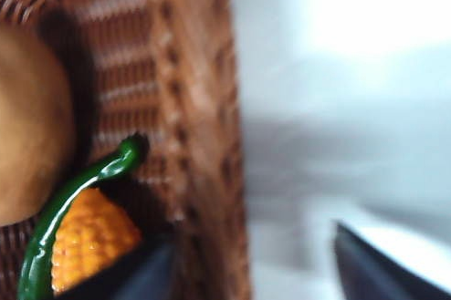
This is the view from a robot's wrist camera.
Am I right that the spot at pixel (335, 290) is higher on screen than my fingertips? no
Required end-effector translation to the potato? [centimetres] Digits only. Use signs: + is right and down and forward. [-9.7, -2.3, 5.0]
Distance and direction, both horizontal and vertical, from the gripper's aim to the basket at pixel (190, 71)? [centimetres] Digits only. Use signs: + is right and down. [-1.8, -5.3]
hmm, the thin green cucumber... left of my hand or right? left
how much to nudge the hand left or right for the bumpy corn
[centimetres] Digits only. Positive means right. -6.3
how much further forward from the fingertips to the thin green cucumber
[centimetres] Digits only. 5.9
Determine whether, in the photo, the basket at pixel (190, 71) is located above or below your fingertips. above
